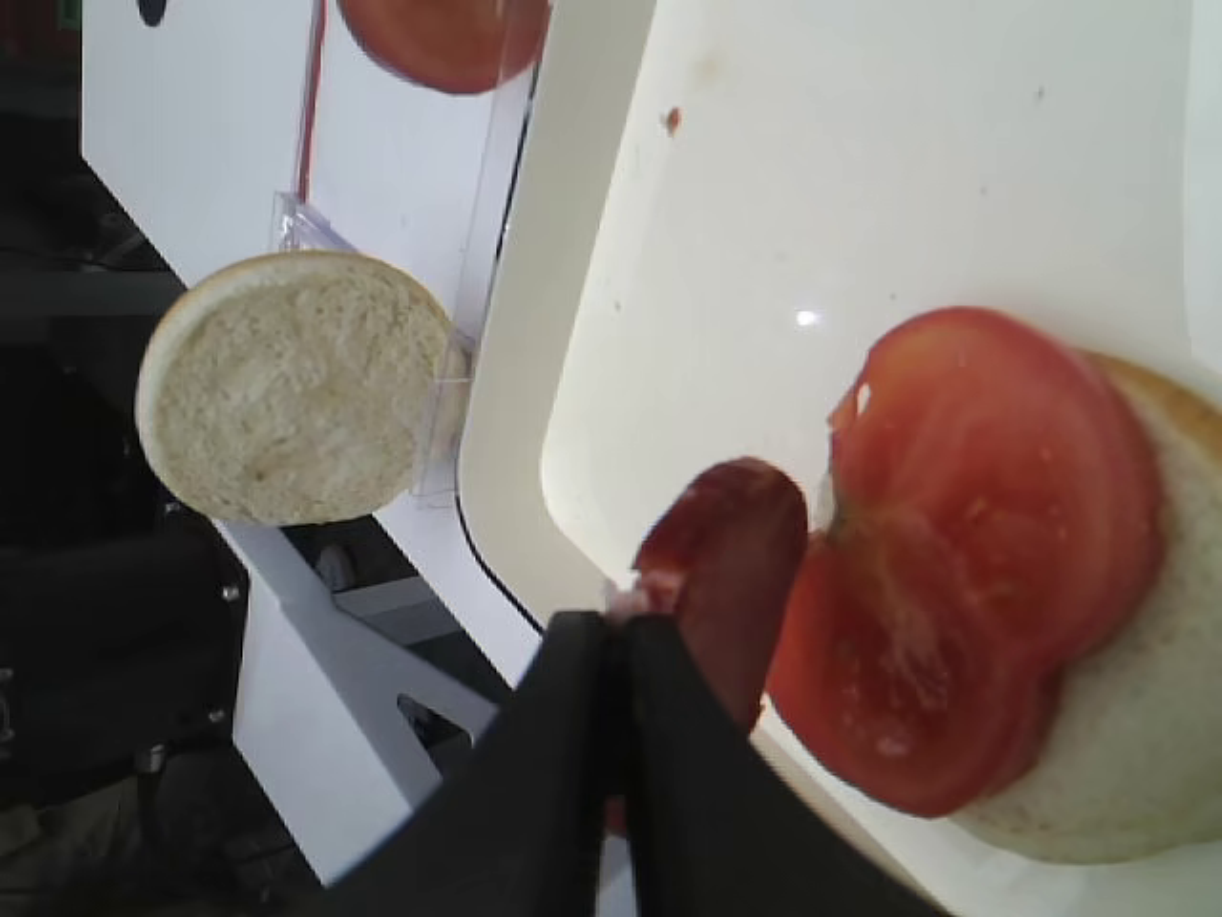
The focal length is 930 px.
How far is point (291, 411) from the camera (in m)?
0.274
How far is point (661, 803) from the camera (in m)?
0.077
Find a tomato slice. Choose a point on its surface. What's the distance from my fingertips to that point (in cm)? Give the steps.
Where the fingertips would meet: pixel (614, 687), depth ≈ 11.9 cm
Tomato slice: pixel (455, 46), depth ≈ 23.0 cm
Ahead = object depth - fingertip depth = 23.0 - 11.9 = 11.1 cm
Right of the fingertips ≈ -3.9 cm
Down from the fingertips ≈ -12.7 cm
Distance = sqrt(ahead^2 + right^2 + down^2) = sqrt(11.1^2 + (-3.9)^2 + (-12.7)^2) = 17.3 cm
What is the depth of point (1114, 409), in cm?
13.8
